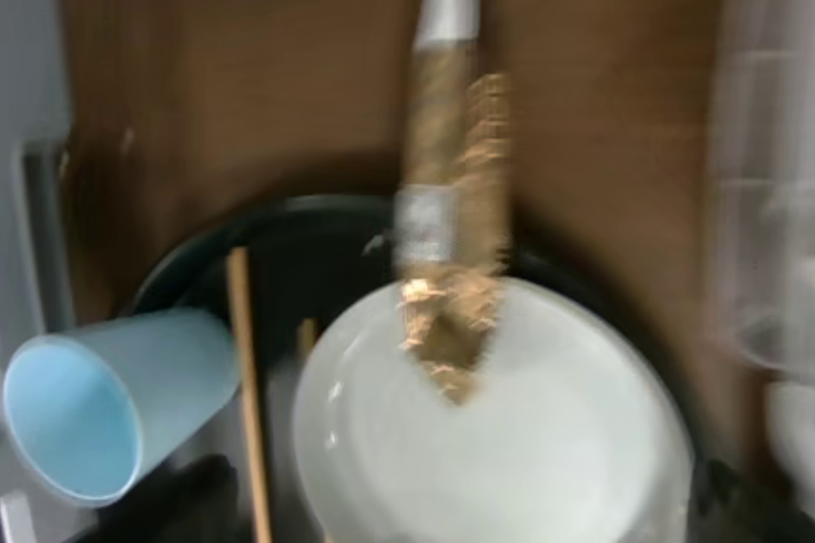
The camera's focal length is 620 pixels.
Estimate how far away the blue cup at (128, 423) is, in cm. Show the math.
Physical size ≈ 7.0 cm
Edge pixels: (107, 324), (140, 478)
Apparent size = √((140 − 107)² + (478 − 324)²) = 157 px
Depth = focal length × physical size / apparent size = 620 × 7.0 / 157 = 27.6 cm
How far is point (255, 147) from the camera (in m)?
0.309
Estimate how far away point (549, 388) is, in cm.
27.9
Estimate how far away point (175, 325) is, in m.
0.308
